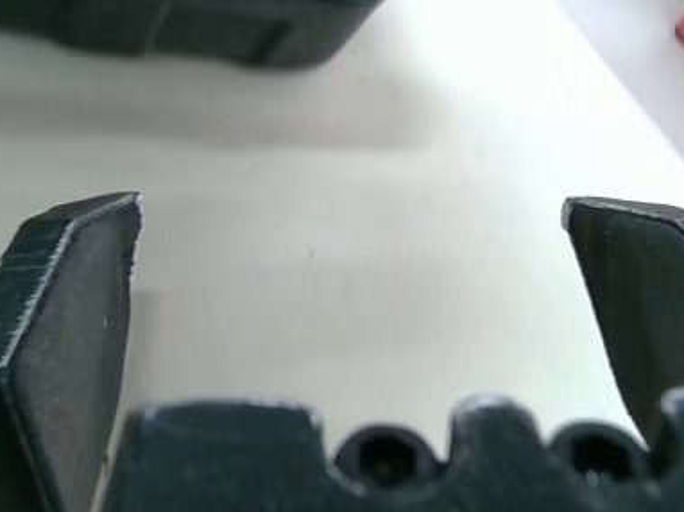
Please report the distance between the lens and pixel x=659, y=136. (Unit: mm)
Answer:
261 millimeters.
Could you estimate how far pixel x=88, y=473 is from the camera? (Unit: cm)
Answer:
7.3 centimeters.
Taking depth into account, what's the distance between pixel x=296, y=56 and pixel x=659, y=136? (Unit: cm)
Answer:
15.8 centimeters.
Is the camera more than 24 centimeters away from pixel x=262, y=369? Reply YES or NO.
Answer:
NO.
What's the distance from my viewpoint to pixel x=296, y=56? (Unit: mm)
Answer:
167 millimeters.
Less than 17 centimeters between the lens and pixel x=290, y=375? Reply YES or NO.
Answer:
YES.
